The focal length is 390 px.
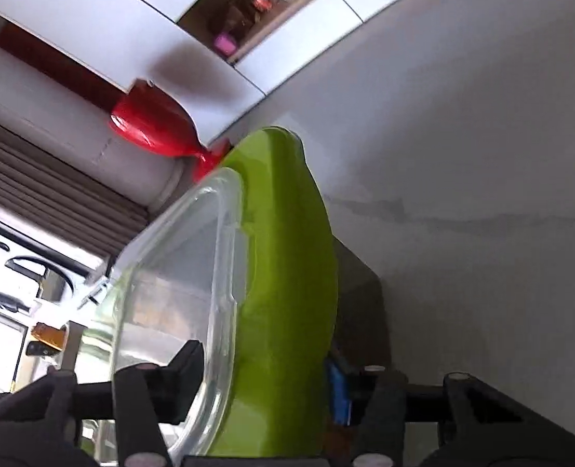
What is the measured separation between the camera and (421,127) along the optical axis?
0.446 metres

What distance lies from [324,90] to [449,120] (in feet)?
0.951

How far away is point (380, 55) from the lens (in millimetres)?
581

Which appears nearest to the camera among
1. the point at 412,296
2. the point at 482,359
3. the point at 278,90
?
the point at 482,359

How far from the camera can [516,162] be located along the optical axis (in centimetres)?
33.2

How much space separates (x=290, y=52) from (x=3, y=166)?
153.7 cm

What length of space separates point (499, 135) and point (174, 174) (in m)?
1.997

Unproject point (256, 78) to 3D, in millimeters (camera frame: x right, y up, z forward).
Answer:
(-142, 762, 1784)

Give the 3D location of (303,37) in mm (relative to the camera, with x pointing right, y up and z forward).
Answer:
(83, 905, 1620)

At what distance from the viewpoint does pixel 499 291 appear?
29.3cm

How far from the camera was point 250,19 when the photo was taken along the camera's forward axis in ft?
5.625

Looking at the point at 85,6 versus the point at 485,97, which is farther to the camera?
the point at 85,6

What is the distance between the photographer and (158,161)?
2.082 m

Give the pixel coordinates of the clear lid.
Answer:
(179, 294)

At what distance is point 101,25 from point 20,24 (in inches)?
17.71

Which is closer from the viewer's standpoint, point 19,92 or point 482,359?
point 482,359

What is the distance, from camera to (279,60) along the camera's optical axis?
5.614 feet

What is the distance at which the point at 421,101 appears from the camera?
0.465 meters
